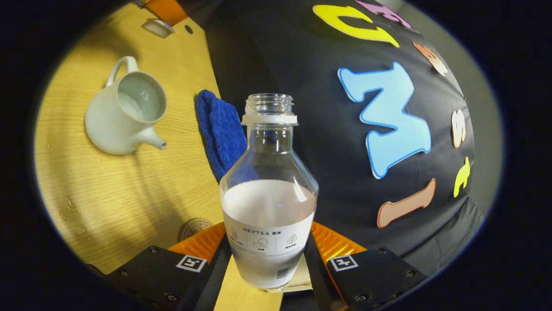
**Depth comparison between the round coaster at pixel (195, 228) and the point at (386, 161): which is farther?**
the point at (386, 161)

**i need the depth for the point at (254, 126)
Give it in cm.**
about 9.0 cm

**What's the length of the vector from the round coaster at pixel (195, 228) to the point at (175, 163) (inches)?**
about 4.8 in

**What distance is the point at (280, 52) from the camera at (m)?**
about 0.341 m

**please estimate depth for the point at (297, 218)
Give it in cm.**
about 8.3 cm

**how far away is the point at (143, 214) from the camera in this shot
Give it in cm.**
about 12.3 cm

